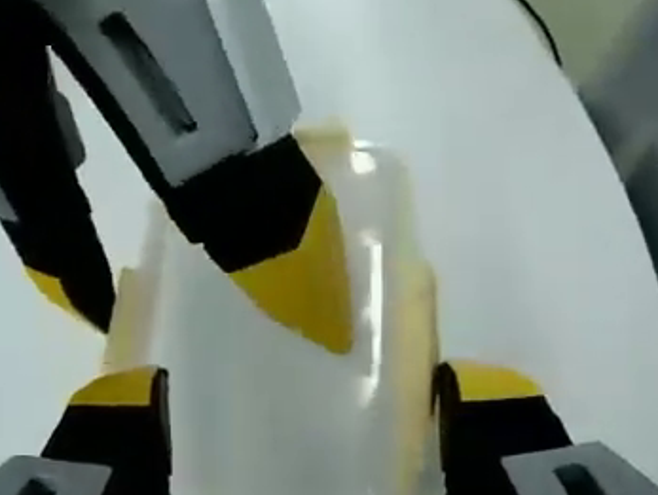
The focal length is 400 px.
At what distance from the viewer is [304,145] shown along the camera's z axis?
9.73 inches

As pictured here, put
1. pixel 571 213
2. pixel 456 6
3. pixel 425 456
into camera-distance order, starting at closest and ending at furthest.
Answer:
pixel 425 456 < pixel 571 213 < pixel 456 6

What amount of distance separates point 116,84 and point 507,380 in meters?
0.10

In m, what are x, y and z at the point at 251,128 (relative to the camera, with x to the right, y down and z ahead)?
(-0.013, -0.019, 0.063)

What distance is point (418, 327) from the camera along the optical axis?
0.637 feet

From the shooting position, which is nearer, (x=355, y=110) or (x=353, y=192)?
(x=353, y=192)

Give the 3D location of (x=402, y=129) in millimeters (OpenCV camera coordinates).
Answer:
(47, -72, 239)

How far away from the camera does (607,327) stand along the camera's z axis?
0.560 feet

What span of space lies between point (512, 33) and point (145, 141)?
0.963 ft

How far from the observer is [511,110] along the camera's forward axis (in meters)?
0.23

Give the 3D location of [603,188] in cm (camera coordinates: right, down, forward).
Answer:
(16.4, -2.8, 19.7)

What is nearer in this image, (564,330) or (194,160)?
(194,160)

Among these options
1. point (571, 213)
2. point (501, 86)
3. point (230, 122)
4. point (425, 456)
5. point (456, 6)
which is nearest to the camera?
point (230, 122)

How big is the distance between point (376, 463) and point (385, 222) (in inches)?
4.97

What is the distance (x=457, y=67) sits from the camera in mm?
250

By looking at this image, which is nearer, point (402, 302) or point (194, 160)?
point (194, 160)

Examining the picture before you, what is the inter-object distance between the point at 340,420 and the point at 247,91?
0.17m

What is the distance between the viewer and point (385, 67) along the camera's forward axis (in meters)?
0.26

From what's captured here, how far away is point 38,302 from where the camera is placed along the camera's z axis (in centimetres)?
24.3

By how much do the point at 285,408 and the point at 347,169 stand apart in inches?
5.46

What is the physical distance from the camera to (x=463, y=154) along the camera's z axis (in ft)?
0.73

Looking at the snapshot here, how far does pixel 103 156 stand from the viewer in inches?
11.20

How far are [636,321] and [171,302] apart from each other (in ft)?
0.86
